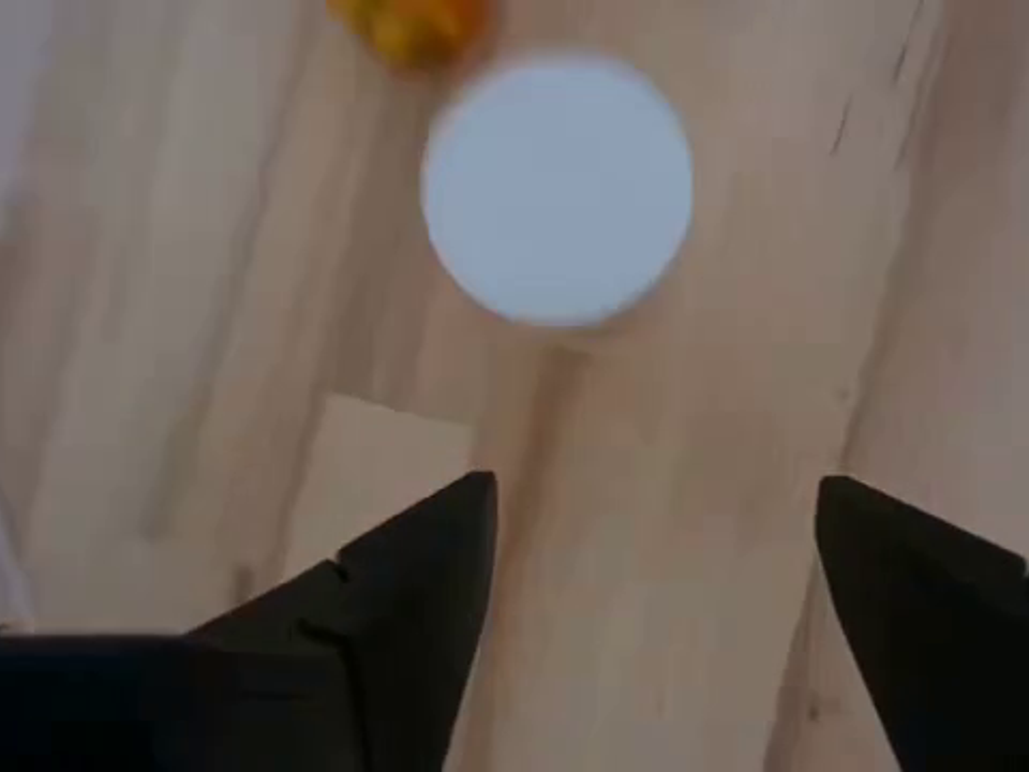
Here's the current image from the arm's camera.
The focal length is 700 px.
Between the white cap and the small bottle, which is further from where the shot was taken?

The small bottle.

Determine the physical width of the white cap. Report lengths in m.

0.043m.

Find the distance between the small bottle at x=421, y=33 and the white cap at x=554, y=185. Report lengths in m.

0.089m.

